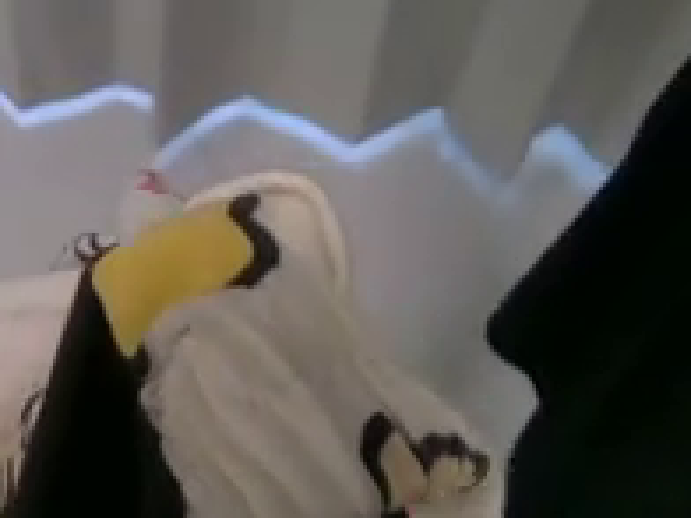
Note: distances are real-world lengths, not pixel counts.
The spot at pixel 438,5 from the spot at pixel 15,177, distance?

About 54.3 centimetres

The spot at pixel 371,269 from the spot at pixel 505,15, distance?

About 32.4 centimetres

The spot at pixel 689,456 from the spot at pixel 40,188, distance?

About 85.0 centimetres

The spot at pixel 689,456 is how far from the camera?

About 86.2 centimetres

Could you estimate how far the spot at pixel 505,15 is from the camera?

About 136.0 centimetres

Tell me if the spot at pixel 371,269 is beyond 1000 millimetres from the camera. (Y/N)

Y

